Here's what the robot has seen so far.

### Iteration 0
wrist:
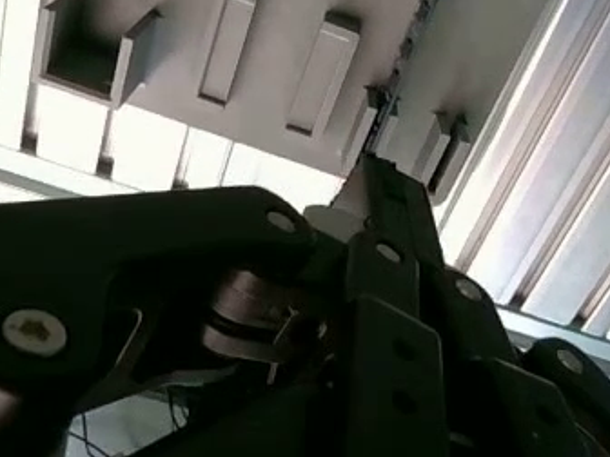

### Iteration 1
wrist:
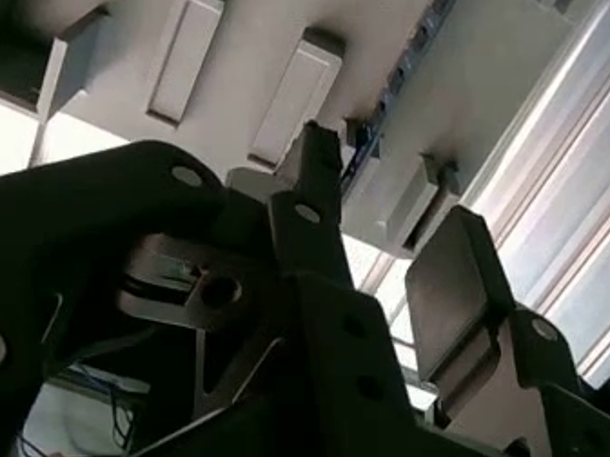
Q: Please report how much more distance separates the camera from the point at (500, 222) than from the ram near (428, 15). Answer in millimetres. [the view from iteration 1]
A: 51
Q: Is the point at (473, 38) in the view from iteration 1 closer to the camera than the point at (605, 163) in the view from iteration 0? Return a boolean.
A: true
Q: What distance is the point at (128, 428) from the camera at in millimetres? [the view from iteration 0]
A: 1453
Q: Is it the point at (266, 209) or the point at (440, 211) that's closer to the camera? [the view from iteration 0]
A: point at (266, 209)
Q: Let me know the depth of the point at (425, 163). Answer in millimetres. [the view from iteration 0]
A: 336
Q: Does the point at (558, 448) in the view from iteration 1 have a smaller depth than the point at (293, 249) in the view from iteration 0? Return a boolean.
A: true
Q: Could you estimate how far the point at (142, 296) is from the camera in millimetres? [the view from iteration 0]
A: 99
